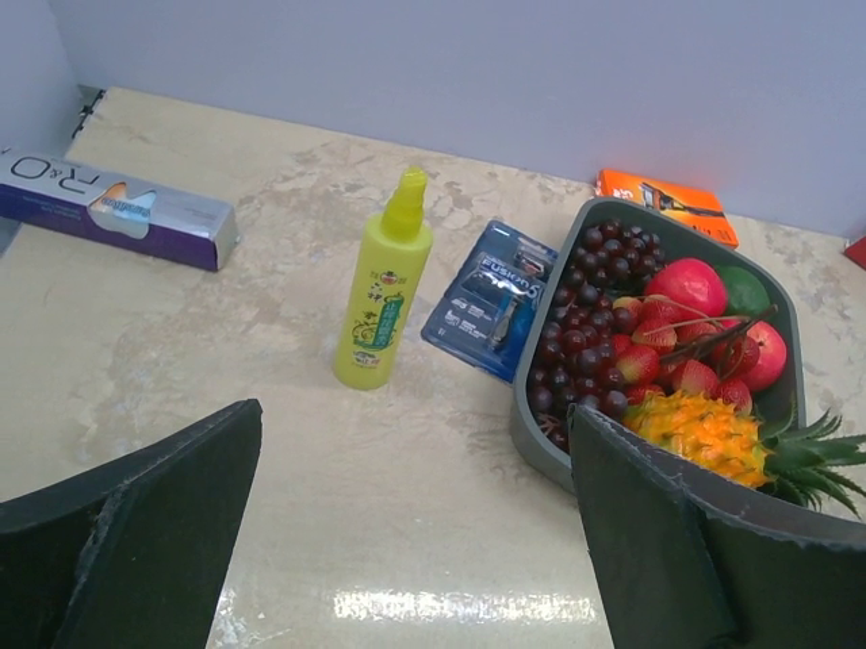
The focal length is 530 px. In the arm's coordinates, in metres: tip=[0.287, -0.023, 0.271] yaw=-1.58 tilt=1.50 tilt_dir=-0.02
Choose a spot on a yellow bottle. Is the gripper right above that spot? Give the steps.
Yellow bottle: pixel (398, 239)
Where the gripper would land: (335, 597)
Error right in the image: about 0.004 m
Error up in the image: about 0.164 m
Image right, in the arm's axes = (cos(yaw), sin(yaw)) = (cos(-1.58), sin(-1.58)) = (-0.009, -1.000)
Image up, in the arm's axes = (-sin(yaw), cos(yaw)) = (1.000, -0.009)
Move = error right * image right + error up * image up = 0.004 * (-0.009, -1.000) + 0.164 * (1.000, -0.009) = (0.164, -0.005) m
Goal = tip + move = (0.287, -0.023) + (0.164, -0.005) = (0.451, -0.028) m
Length of the move = sqrt(0.164^2 + (-0.005)^2) = 0.164 m
Lined up (within 0.02 m)? 0.164 >= 0.02, so no
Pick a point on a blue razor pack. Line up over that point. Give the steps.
Blue razor pack: pixel (482, 317)
Where the gripper would land: (335, 597)
Error right in the image: about 0.114 m
Error up in the image: about 0.254 m
Image right, in the arm's axes = (cos(yaw), sin(yaw)) = (cos(-1.58), sin(-1.58)) = (-0.009, -1.000)
Image up, in the arm's axes = (-sin(yaw), cos(yaw)) = (1.000, -0.009)
Move = error right * image right + error up * image up = 0.114 * (-0.009, -1.000) + 0.254 * (1.000, -0.009) = (0.253, -0.116) m
Goal = tip + move = (0.287, -0.023) + (0.253, -0.116) = (0.540, -0.139) m
Length of the move = sqrt(0.253^2 + (-0.116)^2) = 0.278 m
Already lined up (within 0.02 m)? 0.278 >= 0.02, so no
